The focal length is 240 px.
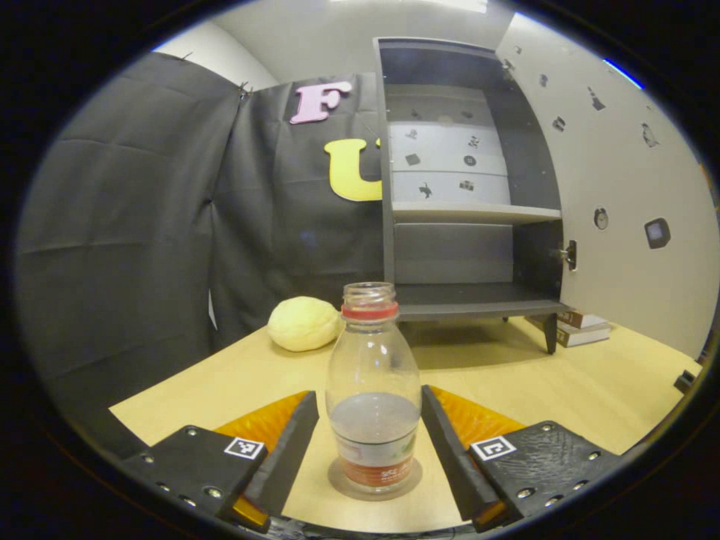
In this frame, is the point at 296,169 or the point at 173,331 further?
the point at 296,169

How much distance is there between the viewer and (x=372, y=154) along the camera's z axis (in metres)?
0.87

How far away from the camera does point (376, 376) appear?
12.5 cm

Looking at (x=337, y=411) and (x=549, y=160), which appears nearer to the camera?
(x=337, y=411)

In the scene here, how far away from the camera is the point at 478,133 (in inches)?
24.85

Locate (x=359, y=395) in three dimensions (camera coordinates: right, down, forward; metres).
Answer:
(-0.001, 0.084, 0.123)

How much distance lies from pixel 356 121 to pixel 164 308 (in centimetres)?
120.1

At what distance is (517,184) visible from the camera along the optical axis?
1.870ft

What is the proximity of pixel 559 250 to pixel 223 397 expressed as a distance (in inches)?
29.46

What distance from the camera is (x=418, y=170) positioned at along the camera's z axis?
0.68m

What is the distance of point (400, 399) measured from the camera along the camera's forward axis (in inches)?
4.83

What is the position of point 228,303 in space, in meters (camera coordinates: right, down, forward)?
(-0.616, 0.174, 0.992)

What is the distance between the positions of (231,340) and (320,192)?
860 mm

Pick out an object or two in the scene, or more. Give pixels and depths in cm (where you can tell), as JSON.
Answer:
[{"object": "bottle", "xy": [373, 389], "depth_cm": 12.3}, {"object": "round coaster", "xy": [341, 484]}, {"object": "wooden table", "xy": [565, 389]}, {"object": "dark cabinet", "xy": [468, 187], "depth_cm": 66.2}]

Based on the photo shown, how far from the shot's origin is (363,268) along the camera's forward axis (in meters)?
0.91

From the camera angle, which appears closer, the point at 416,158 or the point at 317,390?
the point at 317,390

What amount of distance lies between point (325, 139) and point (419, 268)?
2.488 ft

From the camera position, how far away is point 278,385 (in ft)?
1.32
